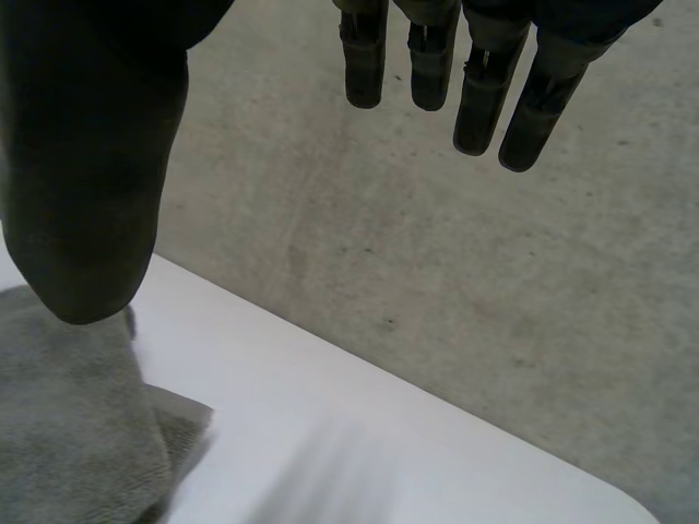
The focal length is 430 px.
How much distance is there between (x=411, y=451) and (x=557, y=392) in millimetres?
258

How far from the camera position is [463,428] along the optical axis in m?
0.614

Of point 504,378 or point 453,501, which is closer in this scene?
point 453,501

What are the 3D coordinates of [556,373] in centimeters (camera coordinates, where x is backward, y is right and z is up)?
(-62.5, 30.8, -16.9)

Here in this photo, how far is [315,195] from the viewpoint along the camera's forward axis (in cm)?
69.2

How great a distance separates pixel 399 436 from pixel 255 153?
485mm

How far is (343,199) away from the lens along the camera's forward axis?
2.232ft

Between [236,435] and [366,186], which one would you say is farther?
[366,186]

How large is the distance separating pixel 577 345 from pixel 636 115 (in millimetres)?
322

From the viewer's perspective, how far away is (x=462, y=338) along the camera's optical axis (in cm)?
65.6

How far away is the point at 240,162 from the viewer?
0.721 metres

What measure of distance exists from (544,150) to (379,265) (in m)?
0.287

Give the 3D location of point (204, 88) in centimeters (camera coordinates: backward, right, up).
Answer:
(-72.2, -23.7, 28.6)

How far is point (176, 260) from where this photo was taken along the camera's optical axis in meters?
0.774

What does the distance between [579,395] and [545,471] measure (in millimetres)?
119

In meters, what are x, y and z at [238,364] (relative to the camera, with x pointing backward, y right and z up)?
(-0.557, -0.139, -0.137)

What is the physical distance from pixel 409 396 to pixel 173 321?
14.09 inches

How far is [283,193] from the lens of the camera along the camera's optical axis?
707 millimetres

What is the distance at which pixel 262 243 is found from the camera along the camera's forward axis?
728 mm

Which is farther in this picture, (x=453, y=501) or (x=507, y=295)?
(x=507, y=295)

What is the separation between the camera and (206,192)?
74.5cm
